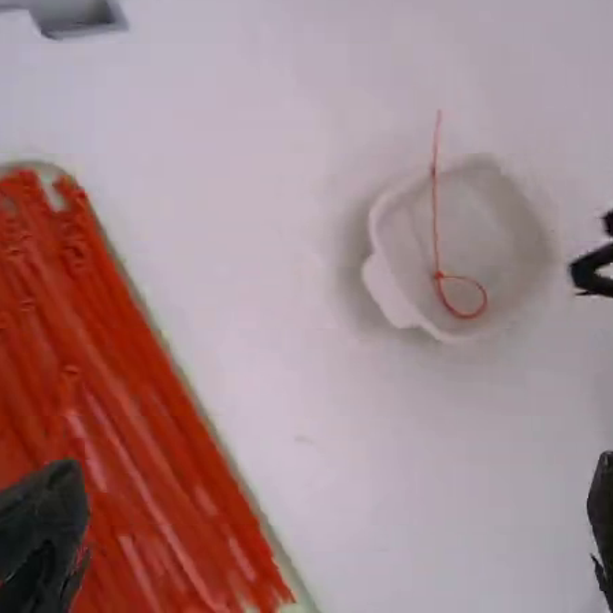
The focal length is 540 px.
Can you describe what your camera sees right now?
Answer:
I see a white surface with a small white dish on the right and a pale tray full of red strips on the left. A thin red strand with a loop at one end lies across the small dish. Dark shapes, probably parts of a gripper, poke in at the left and right edges.
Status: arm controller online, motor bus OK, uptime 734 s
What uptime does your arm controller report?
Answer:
The arm controller reports an uptime of 734 s.
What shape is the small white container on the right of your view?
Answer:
It is roughly square with rounded corners and a small tab sticking out.
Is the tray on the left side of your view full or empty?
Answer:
Full of red strips
The gripper tips — how far from the dish at x=398, y=286 (metres)?
Answer:
0.314 metres.
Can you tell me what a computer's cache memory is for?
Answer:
Cache memory keeps frequently used data close to the processor so it can be reached faster.
